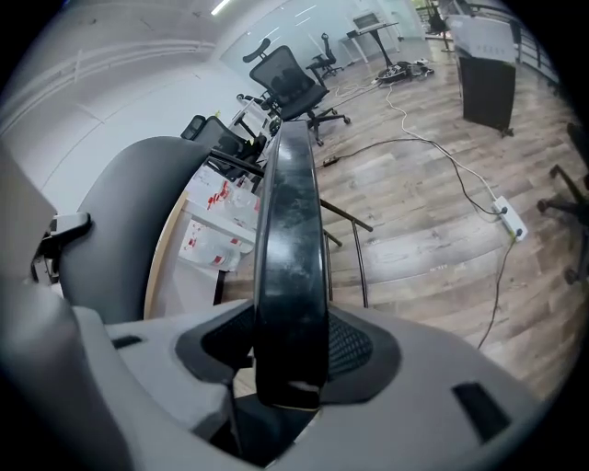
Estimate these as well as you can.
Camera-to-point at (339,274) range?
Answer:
approx. 732 millimetres
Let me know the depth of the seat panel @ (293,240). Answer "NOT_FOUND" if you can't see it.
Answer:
approx. 94 millimetres
